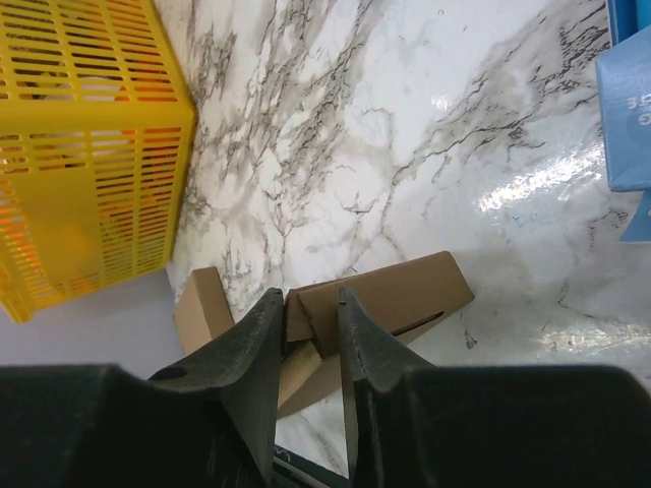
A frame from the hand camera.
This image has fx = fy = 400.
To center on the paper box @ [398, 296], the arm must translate right.
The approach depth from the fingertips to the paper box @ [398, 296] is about 0.4 inches.
